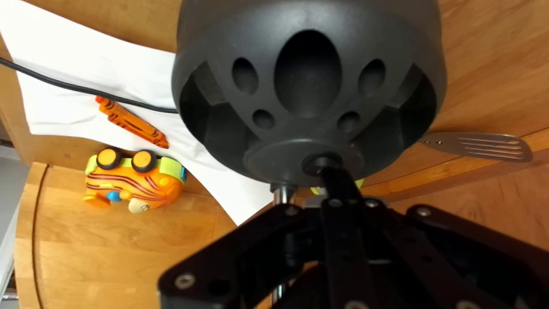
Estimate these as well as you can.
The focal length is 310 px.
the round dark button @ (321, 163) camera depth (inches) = 7
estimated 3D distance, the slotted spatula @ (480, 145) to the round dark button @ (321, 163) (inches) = 8
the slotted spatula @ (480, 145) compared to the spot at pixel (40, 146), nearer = slotted spatula @ (480, 145)
